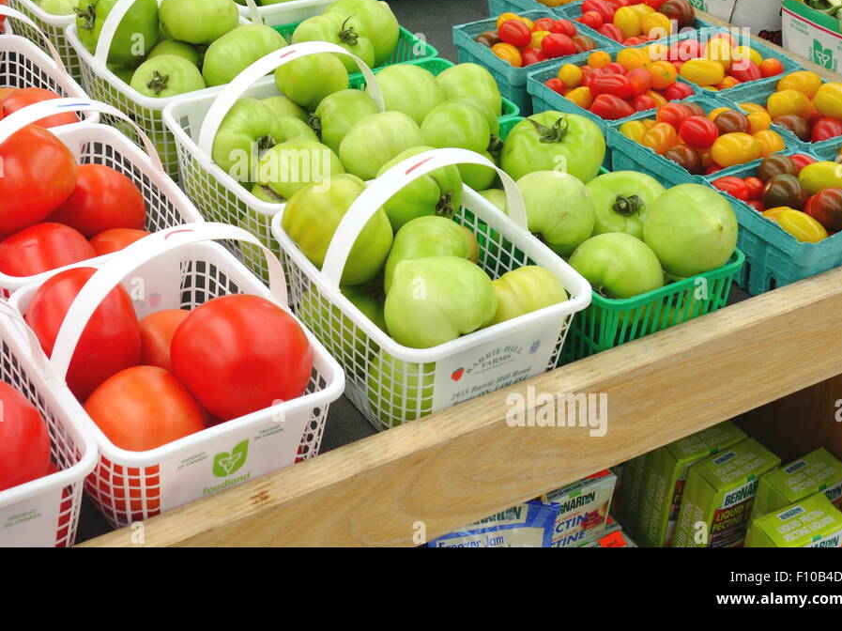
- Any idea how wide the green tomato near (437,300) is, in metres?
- ~0.06 meters.
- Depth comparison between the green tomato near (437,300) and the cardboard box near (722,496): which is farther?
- The cardboard box.
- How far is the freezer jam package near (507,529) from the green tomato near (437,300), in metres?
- ~0.37 meters.
